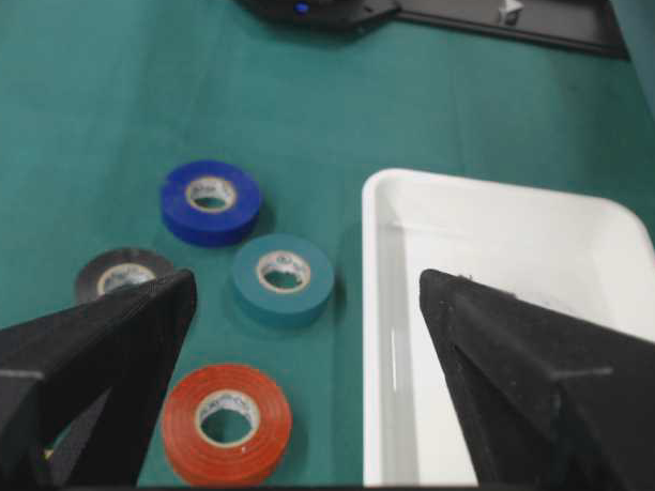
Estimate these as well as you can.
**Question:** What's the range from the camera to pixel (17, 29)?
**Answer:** 62.1 centimeters

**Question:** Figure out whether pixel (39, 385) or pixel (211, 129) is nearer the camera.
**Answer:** Pixel (39, 385)

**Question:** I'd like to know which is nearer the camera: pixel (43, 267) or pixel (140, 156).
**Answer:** Pixel (43, 267)

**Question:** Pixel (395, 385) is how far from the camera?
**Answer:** 44.1 centimeters

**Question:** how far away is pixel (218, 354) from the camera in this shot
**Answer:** 43.7 centimeters

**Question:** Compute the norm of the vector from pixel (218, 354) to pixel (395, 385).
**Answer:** 11.4 centimeters

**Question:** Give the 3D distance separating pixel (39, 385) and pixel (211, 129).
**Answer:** 50.6 centimeters

